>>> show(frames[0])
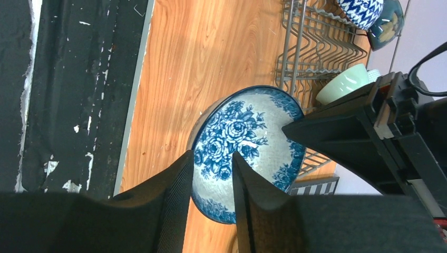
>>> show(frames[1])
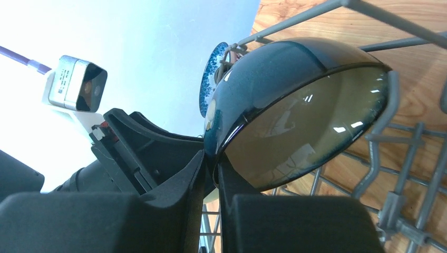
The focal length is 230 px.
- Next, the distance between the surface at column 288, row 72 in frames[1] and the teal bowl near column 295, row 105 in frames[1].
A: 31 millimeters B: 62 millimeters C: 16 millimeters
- B
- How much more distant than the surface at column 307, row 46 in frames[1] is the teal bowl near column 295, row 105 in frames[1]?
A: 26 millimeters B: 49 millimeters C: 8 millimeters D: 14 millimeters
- B
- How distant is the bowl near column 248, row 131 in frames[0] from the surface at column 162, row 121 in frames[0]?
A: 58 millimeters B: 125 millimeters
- B
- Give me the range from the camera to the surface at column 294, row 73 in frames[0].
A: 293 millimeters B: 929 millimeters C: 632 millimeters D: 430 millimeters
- D
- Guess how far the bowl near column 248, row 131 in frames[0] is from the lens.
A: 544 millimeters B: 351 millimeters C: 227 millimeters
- C
